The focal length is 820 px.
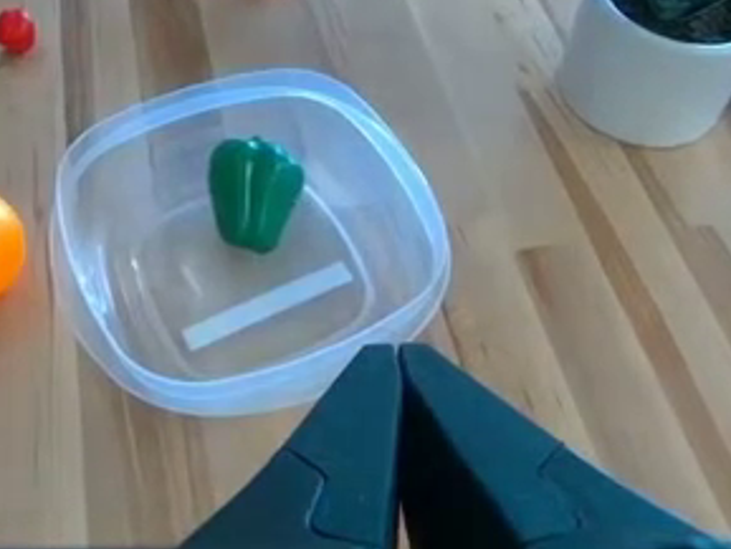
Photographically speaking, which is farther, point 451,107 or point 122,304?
point 451,107

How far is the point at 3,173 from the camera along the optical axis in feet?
1.43

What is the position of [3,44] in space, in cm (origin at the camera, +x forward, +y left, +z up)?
(47.6, 21.9, 13.9)

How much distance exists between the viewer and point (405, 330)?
40.1 centimetres

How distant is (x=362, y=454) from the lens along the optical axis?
0.243ft

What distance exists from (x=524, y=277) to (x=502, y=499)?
1.213 feet

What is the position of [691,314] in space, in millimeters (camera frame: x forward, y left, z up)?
(425, -164, -20)

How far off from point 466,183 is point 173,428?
0.682 feet

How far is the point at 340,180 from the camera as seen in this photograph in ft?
1.48

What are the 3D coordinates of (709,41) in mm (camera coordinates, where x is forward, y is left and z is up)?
(478, -198, 135)

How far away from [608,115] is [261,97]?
0.20 metres

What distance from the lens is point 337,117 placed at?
466 millimetres

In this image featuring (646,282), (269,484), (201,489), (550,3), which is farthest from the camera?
(550,3)

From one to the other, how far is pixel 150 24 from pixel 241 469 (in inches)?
11.66

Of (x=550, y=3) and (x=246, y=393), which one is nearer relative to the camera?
(x=246, y=393)

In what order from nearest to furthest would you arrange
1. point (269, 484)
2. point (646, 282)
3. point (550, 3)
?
point (269, 484), point (646, 282), point (550, 3)

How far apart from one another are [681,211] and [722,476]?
0.15 metres

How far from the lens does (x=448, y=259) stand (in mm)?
423

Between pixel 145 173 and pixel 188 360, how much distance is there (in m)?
0.12

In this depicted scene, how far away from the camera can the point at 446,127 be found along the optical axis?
0.48 meters

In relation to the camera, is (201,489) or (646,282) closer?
(201,489)

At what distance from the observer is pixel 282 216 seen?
1.338ft

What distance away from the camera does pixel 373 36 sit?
51.8 cm
